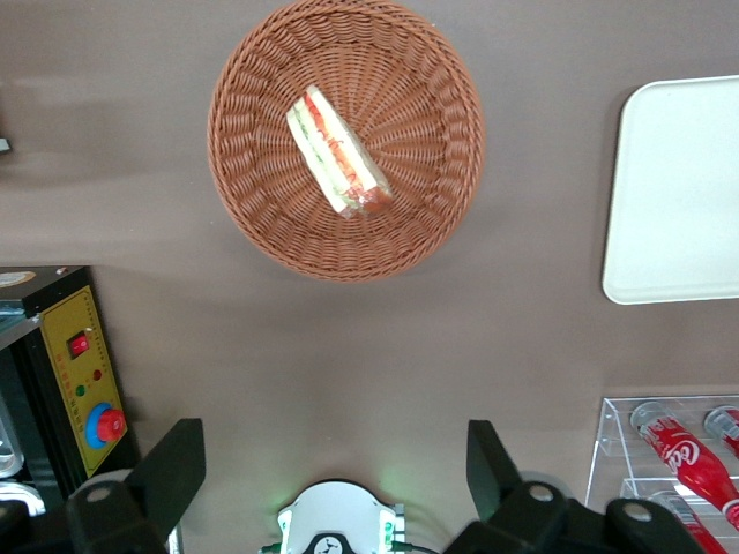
Q: Which object lies further away from the lens, the point at (461, 132) or the point at (397, 282)?
A: the point at (397, 282)
Q: Distance of the point at (206, 342) from the lens?
A: 618 mm
Q: what is distance between the point at (206, 342) and the point at (628, 87)
A: 609 mm
Q: how far away is the point at (628, 87) from the camera in this shot
A: 495 mm
Q: Quick one: depth of the point at (377, 332)?
A: 609 mm
Q: What's the z-distance of the point at (214, 203) from the camera?
A: 549 mm
Q: Tell me how far into the scene the point at (260, 171) sits, measured from the camera.
A: 523 mm
